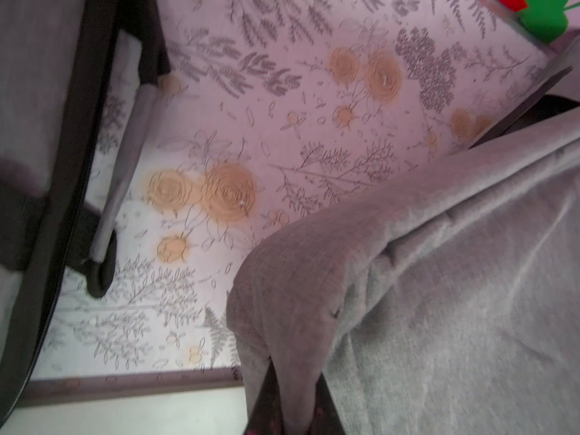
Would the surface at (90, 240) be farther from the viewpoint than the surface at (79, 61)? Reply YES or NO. YES
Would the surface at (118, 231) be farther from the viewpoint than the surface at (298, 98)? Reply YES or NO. NO
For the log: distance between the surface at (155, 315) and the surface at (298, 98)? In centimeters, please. ~18.7 centimetres
